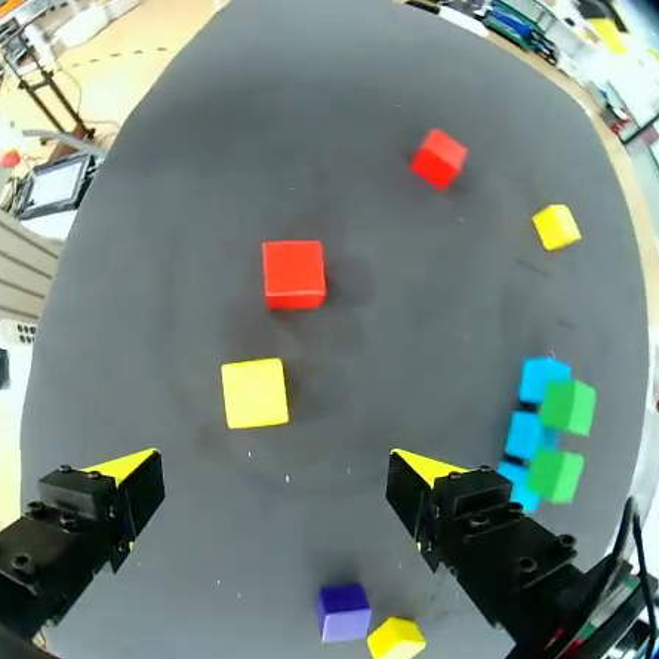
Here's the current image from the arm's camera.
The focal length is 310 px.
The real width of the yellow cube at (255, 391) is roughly 30 millimeters.
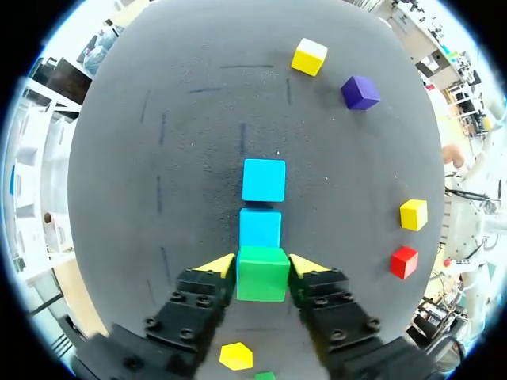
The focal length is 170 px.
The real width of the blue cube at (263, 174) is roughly 29 millimeters.
